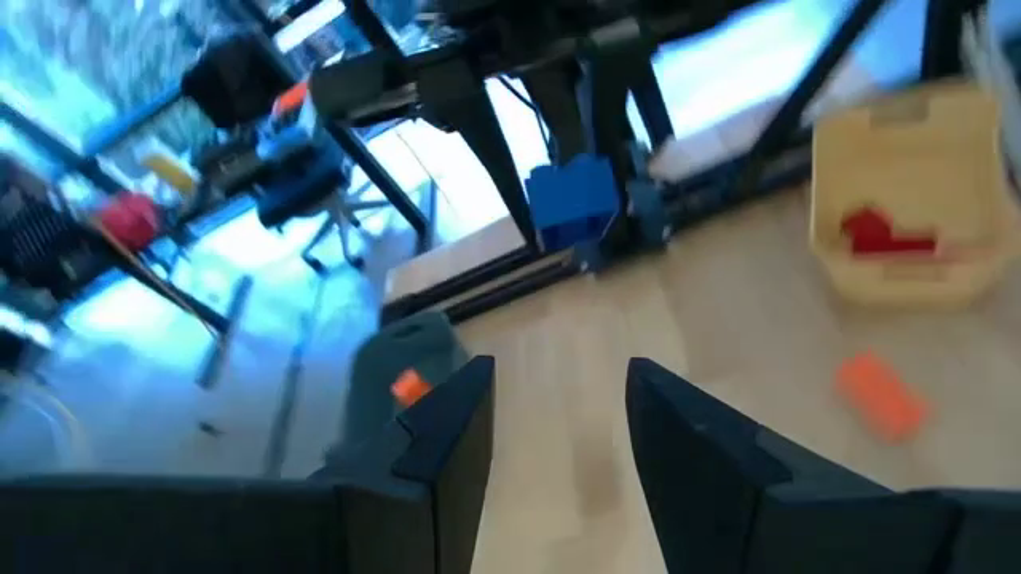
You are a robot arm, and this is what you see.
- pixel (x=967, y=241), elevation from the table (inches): 0.9
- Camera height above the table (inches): 19.2
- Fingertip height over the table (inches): 15.6
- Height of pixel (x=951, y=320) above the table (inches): 0.0
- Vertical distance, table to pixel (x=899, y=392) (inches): 1.0
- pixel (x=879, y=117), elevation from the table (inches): 2.8
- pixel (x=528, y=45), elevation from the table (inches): 15.4
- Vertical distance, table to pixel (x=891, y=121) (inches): 2.6
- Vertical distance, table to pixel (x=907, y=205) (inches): 0.9
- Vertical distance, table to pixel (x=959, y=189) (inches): 0.7
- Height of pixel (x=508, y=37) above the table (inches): 15.7
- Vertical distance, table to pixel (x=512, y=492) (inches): 0.0
